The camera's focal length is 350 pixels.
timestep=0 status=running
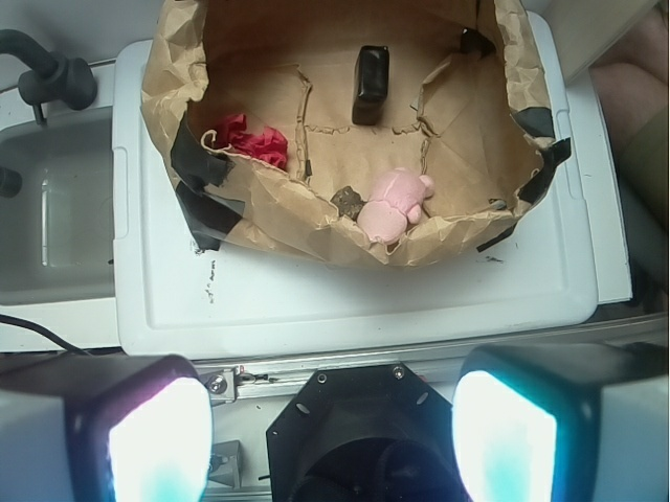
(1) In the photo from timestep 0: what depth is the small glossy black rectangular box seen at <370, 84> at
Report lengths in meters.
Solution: 0.260
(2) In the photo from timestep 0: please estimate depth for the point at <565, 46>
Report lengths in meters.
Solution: 0.285
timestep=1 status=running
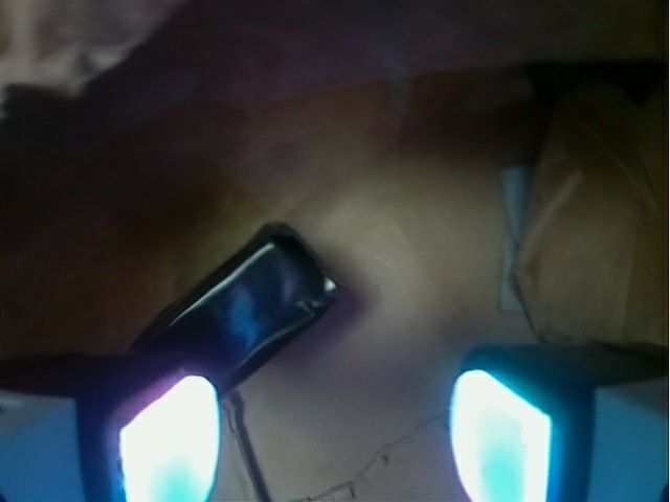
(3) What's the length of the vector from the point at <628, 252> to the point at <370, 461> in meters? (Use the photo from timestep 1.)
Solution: 0.101
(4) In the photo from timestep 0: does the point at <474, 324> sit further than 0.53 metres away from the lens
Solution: no
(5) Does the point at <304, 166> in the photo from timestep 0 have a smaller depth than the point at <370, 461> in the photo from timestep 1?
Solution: no
